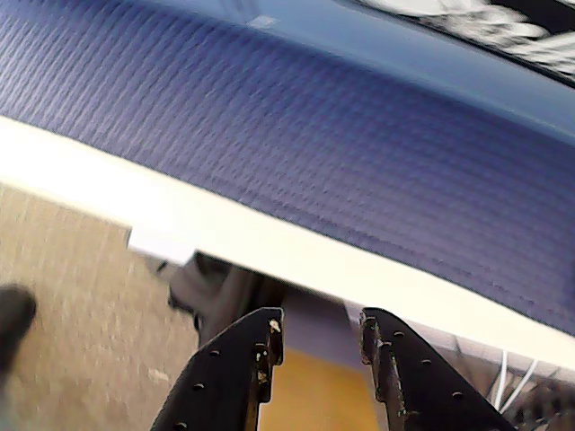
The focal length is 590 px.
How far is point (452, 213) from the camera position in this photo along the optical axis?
0.22 meters

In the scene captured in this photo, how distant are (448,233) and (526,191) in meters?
0.03

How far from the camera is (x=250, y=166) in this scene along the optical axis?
8.70 inches

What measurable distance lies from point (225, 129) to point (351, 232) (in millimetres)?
61

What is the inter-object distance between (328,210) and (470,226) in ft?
0.17

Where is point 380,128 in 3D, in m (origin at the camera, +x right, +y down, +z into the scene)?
(0.027, -0.031, 0.218)

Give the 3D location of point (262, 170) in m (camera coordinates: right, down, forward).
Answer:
(-0.017, -0.016, 0.221)

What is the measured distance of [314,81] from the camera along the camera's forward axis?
218 mm

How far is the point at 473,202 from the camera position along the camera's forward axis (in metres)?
0.22

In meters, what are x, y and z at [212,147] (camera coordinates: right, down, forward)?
(-0.036, -0.024, 0.221)

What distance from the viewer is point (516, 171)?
0.713 feet

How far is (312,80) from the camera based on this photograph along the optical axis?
218mm

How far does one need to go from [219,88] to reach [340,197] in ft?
0.20

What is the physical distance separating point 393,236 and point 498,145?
52 mm

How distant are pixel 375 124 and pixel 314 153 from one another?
2.5 centimetres

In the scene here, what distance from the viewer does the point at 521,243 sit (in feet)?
0.71

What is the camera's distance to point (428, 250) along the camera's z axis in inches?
8.61

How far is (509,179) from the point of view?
21.8 cm
